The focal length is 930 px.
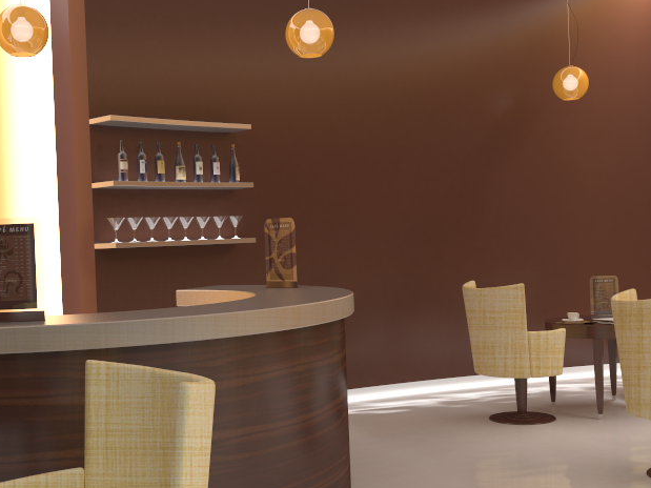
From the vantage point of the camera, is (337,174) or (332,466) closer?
(332,466)

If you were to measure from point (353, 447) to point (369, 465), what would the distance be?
0.50 m

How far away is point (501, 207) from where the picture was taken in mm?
8582

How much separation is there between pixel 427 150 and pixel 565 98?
4.08 feet

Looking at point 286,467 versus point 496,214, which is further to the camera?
point 496,214

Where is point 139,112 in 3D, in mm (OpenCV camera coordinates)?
(-1356, -961, 6728)

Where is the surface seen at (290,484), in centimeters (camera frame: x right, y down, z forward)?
(-15, 104, 404)

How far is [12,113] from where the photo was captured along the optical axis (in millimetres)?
6770

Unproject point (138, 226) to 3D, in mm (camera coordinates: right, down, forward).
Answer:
(-1357, -126, 6695)

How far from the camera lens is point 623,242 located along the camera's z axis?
8.98 m

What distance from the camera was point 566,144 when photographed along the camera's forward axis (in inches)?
347

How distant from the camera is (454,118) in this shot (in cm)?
841

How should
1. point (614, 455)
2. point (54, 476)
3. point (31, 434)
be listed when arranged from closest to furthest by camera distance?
1. point (54, 476)
2. point (31, 434)
3. point (614, 455)

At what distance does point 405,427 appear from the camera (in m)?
6.76

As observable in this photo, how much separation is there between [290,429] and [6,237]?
4.76 ft

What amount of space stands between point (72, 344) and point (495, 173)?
5778 millimetres

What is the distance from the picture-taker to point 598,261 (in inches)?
351

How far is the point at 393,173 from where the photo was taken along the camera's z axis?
321 inches

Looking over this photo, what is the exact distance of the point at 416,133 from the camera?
8.26 meters

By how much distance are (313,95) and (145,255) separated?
2065 mm

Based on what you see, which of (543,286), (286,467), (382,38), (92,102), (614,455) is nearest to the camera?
(286,467)

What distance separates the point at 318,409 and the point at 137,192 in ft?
9.86

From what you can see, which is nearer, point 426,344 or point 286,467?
point 286,467
